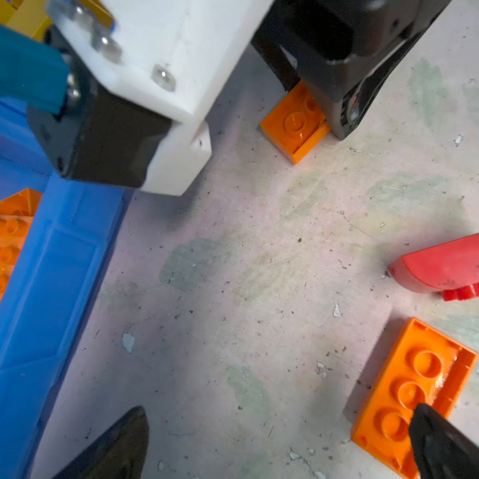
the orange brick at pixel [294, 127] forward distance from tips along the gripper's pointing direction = 4.1 in
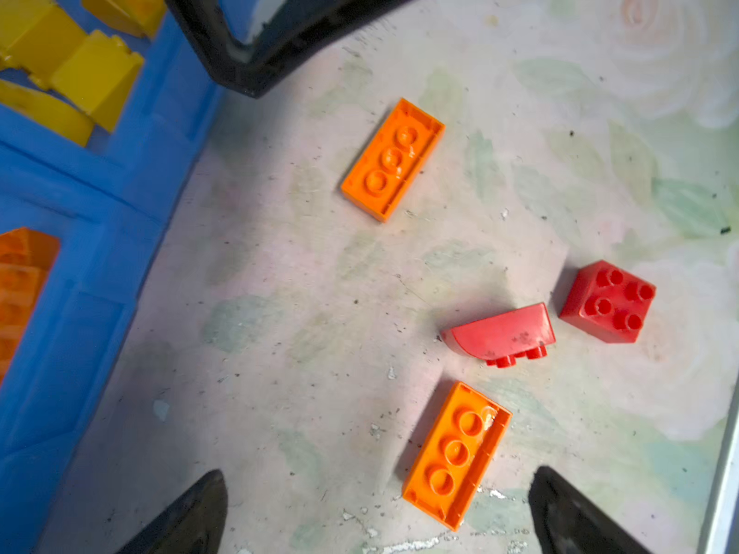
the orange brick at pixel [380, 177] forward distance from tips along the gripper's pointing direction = 5.2 in
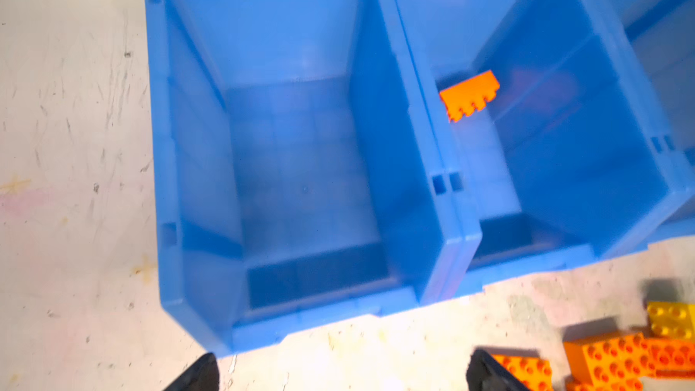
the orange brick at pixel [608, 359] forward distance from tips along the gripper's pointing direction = 3.3 in
